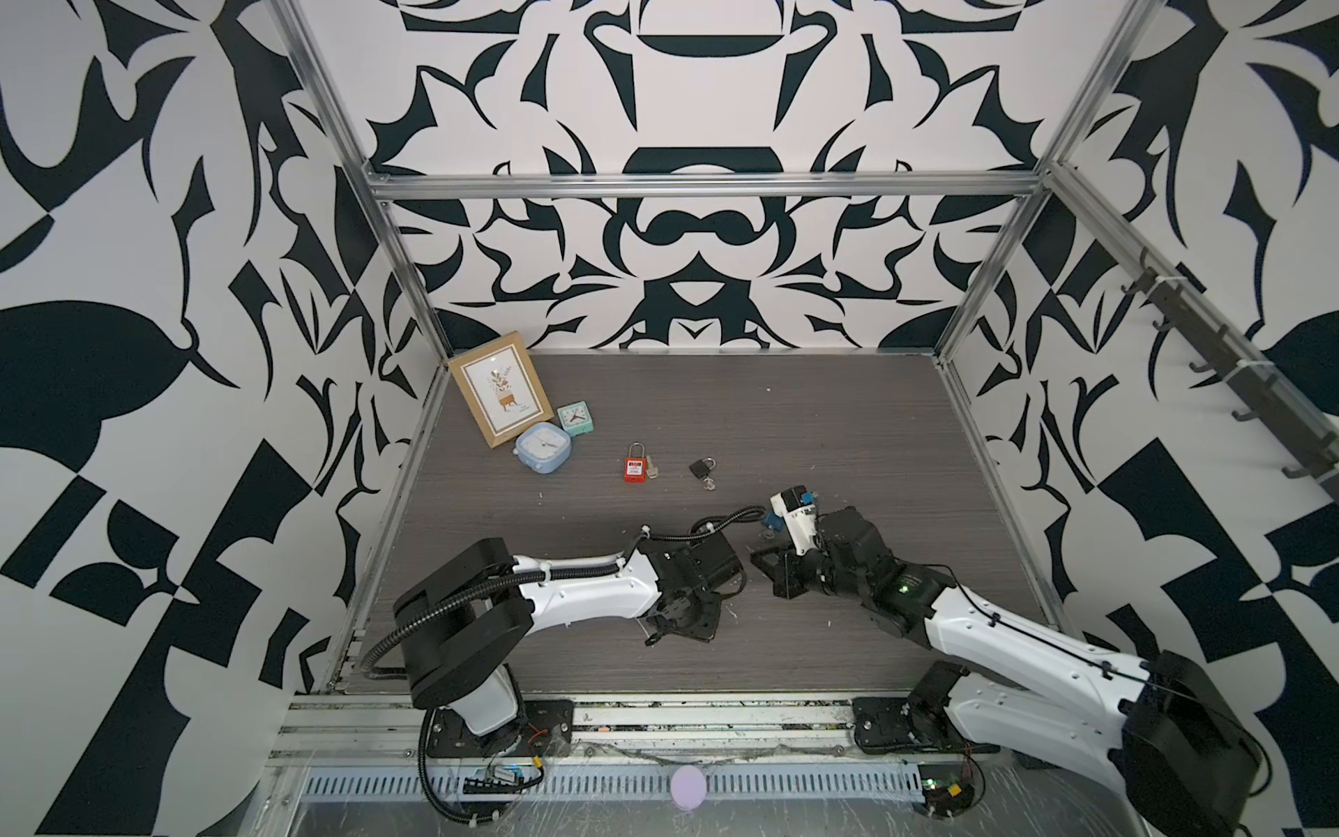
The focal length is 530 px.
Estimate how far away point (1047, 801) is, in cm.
70.7
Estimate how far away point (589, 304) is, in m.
1.19
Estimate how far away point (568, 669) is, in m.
0.81
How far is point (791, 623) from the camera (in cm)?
85.6
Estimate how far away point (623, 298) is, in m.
1.18
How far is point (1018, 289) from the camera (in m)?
1.05
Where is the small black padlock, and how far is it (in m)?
(701, 468), 1.034 m
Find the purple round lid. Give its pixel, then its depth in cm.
(687, 786), 63.7 cm
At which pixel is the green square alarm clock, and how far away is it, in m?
(576, 418), 1.091 m
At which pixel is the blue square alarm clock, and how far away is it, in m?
(544, 448), 1.025 m
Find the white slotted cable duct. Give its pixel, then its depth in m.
(722, 782), 0.720 m
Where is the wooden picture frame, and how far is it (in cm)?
(504, 392), 105.0 cm
